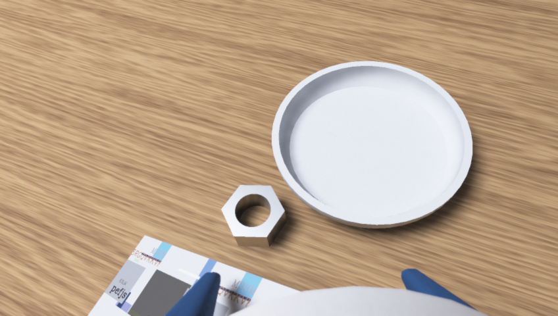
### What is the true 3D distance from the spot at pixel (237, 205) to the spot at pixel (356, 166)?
6 cm

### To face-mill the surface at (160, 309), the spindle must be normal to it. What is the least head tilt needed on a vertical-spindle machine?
31 degrees

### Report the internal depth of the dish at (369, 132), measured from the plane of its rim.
1 cm

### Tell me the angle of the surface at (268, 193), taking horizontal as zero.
0 degrees

